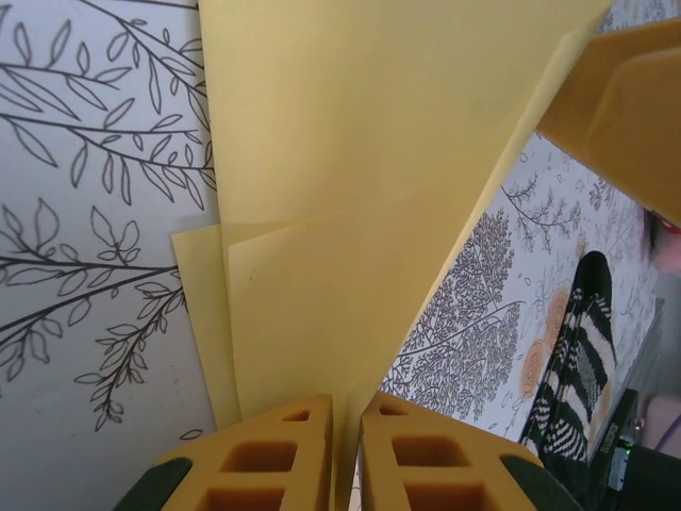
How far does the arm still need to advance before the fingertips are even with the sock at 580,351? Answer in a sentence.

Along the gripper's pointing direction, the sock at 580,351 lies ahead of the fingertips by 133 mm.

How far does the arm still need to advance before the fingertips are even with the sheet at 351,160? Answer in a sentence.

Along the gripper's pointing direction, the sheet at 351,160 lies ahead of the fingertips by 11 mm.

What's the left-right and up-down distance between where the gripper is pointing and the sheet at 351,160? Answer in a sentence.

For the TCP to aim directly at the sheet at 351,160, the required in-plane correction is 1 mm right and 54 mm up.

By how much, and which way, is the sock at 580,351 off to the side of the gripper? Answer in a sentence.

The off-center distance of the sock at 580,351 from the gripper centerline is 143 mm right.

